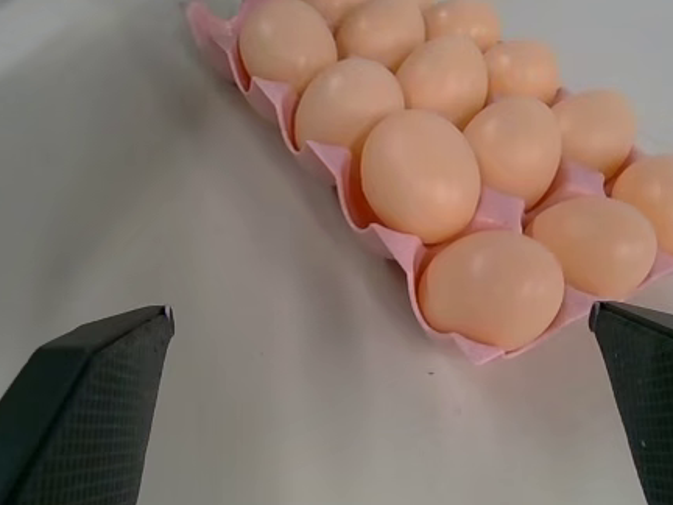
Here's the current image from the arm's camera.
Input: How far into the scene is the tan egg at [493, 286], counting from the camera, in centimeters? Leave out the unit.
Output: 18.7
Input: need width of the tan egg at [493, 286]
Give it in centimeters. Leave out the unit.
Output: 4.3
